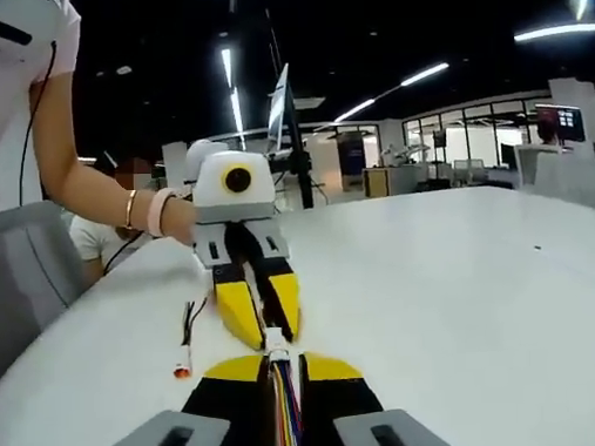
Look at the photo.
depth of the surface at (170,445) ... 1.5 inches
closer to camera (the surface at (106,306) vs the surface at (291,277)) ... the surface at (291,277)
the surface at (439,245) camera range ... 10.7 inches
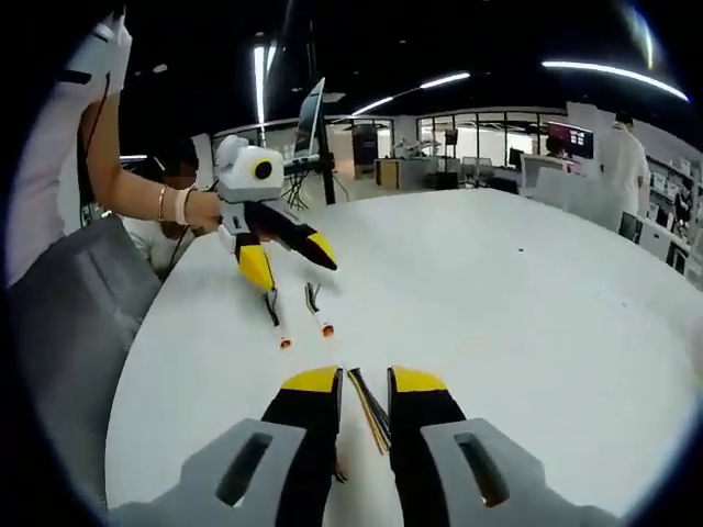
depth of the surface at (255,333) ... 8.0 inches
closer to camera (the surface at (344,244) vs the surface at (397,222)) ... the surface at (344,244)
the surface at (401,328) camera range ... 7.9 inches
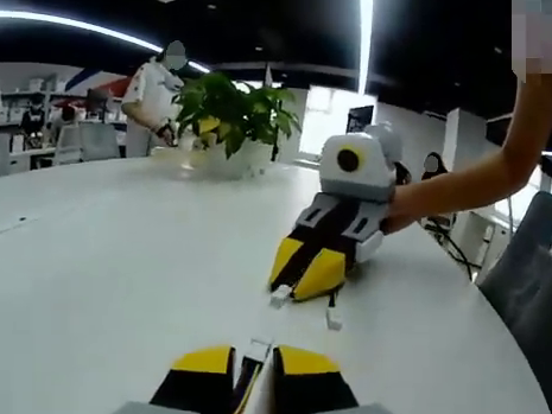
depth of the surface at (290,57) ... 174.6 inches
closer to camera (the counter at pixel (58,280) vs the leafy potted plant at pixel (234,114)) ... the counter
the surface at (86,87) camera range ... 159.5 inches
